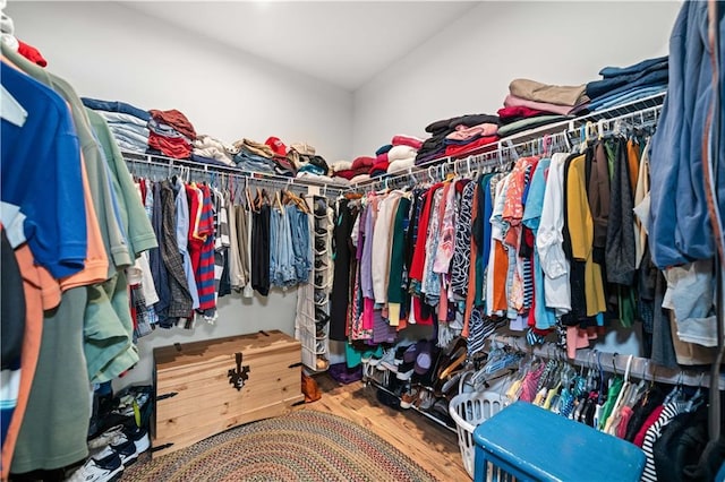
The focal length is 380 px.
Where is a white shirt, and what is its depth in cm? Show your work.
Position in the image: (554, 239)
Opposite edges: (553, 155), (557, 313)
Apparent size = √((557 - 553)² + (313 - 155)²) = 158 px
Real size ≈ 71.3 cm
Depth = focal length · real size / apparent size = 380 · 71.3 / 158 = 171.5 cm
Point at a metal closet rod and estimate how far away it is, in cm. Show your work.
Position in the image: (528, 144)
Opposite edges: (354, 189), (659, 105)
Apparent size = √((659 - 354)² + (189 - 105)²) = 316 px
Real size ≈ 165.7 cm
Depth = focal length · real size / apparent size = 380 · 165.7 / 316 = 199.3 cm
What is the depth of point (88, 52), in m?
2.509
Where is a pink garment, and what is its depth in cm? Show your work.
Position in the image: (445, 231)
Opposite edges: (441, 297), (450, 182)
Apparent size = √((450 - 441)² + (297 - 182)²) = 115 px
Real size ≈ 64.9 cm
Depth = focal length · real size / apparent size = 380 · 64.9 / 115 = 214.5 cm
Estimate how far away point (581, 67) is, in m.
2.194
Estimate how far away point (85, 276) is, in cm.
102.3
